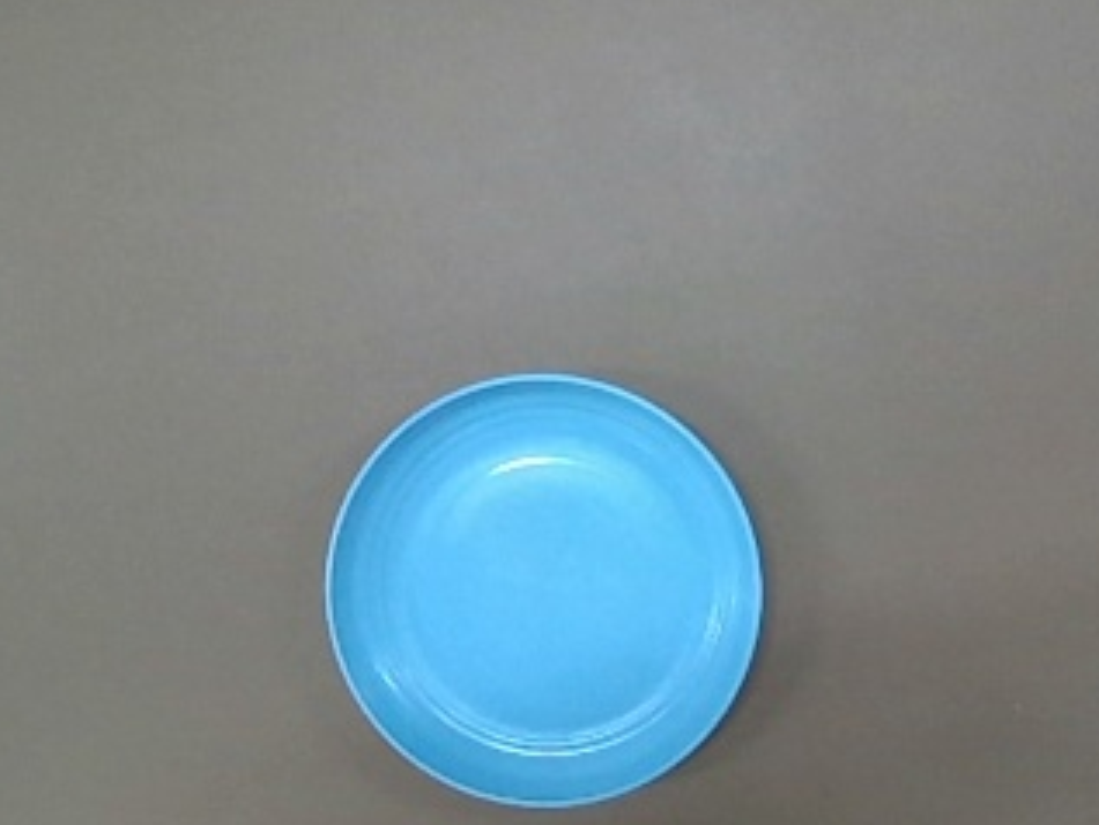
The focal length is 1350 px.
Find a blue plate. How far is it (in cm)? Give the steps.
Location: (546, 570)
Opposite edges: (390, 437), (697, 744)
Span in the image = √((697 - 390)² + (744 - 437)²) = 434 px
Physical span ≈ 19.7 cm
Depth = focal length · physical span / span in the image = 1350 · 19.7 / 434 = 61.3 cm
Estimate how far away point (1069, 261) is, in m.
0.620
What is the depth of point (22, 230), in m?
0.624
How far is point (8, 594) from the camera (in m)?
0.633
